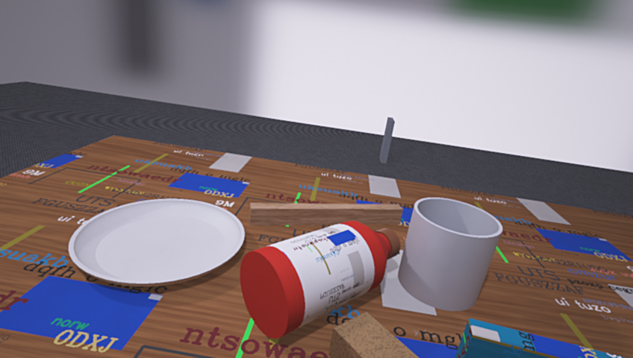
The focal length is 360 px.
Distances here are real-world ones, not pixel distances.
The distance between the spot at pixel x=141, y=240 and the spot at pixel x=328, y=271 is 8.3 in.
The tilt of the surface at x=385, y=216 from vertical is 0°.
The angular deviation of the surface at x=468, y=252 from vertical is 0°.
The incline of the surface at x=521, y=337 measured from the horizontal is 0°.
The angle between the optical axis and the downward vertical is 69°.
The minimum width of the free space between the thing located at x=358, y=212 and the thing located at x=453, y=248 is 3.3 in.
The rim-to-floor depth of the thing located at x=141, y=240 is 0.5 in.
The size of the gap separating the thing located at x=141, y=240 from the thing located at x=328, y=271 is 1.5 in.
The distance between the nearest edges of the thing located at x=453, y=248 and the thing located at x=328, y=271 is 0.2 in.
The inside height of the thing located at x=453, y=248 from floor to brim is 2.8 in.
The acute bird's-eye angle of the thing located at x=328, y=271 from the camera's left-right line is 40°.
